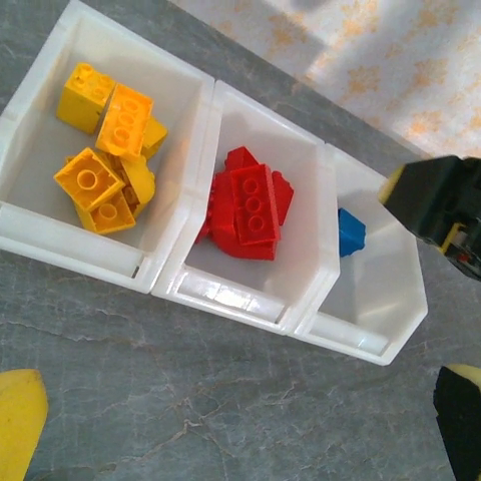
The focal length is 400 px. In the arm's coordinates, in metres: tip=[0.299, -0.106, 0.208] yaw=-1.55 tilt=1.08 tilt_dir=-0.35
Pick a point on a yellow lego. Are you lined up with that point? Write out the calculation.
Yellow lego: pixel (88, 87)
Going straight down, the gripper lands at: (61, 432)
Offset right in the picture ≈ -0.037 m (measured parallel to the ground, though from here the point appears right of the landing spot)
Offset up in the picture ≈ 0.238 m
Picture right, in the arm's axes = (cos(yaw), sin(yaw)) = (cos(-1.55), sin(-1.55)) = (0.021, -1.000)
Picture up, in the arm's axes = (-sin(yaw), cos(yaw)) = (1.000, 0.021)
Move = offset right × picture right + offset up × picture up = -0.037 × (0.021, -1.000) + 0.238 × (1.000, 0.021) = (0.237, 0.042) m
New position = tip + move = (0.299, -0.106) + (0.237, 0.042) = (0.536, -0.064) m
Distance to move = √(0.237² + 0.042²) = 0.241 m
Lined up (within 0.02 m)? 0.241 ≥ 0.02, so no
